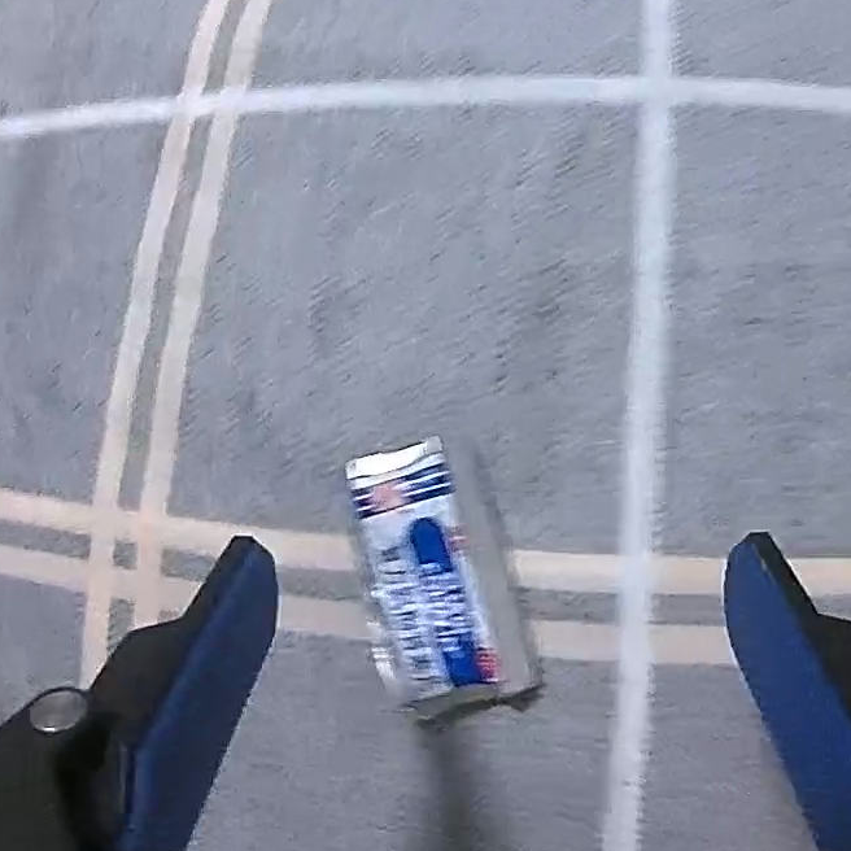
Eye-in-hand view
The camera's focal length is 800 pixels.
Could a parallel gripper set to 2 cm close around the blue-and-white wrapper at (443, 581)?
No.
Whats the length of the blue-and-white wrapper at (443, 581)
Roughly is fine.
6 cm.
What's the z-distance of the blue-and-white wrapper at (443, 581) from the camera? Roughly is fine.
16 cm.
